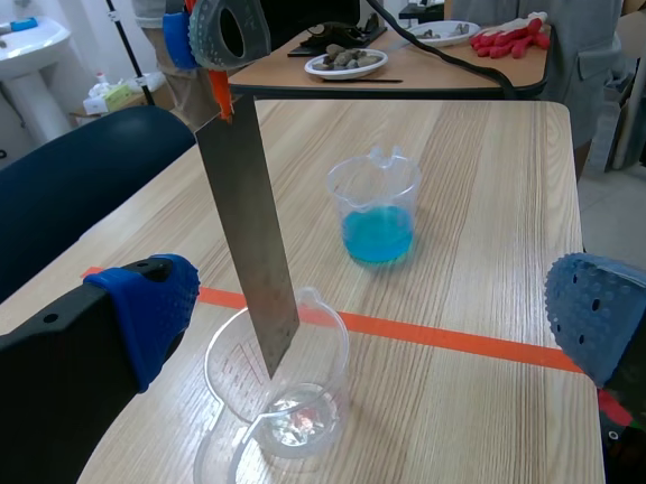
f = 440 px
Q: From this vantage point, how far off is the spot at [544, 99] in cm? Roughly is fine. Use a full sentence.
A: In camera coordinates, the spot at [544, 99] has a depth of 95 cm.
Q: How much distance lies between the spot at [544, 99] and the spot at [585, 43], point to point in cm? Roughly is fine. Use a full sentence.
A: The 3D distance between the spot at [544, 99] and the spot at [585, 43] comes to 22 cm.
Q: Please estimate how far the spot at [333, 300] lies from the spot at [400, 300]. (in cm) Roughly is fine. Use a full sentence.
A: The actual distance between the spot at [333, 300] and the spot at [400, 300] is close to 6 cm.
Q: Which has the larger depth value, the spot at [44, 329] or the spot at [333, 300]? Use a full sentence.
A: Of the pair the spot at [44, 329] and the spot at [333, 300], the one farther out is the spot at [333, 300].
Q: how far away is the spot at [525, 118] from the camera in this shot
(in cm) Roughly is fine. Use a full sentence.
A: The spot at [525, 118] is at a depth of 68 cm.
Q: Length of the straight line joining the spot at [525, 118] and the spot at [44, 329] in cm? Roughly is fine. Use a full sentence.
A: The real-world distance between the spot at [525, 118] and the spot at [44, 329] is approximately 74 cm.
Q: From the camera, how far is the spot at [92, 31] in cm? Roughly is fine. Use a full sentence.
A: Seen from the camera, the spot at [92, 31] lies at a depth of 215 cm.
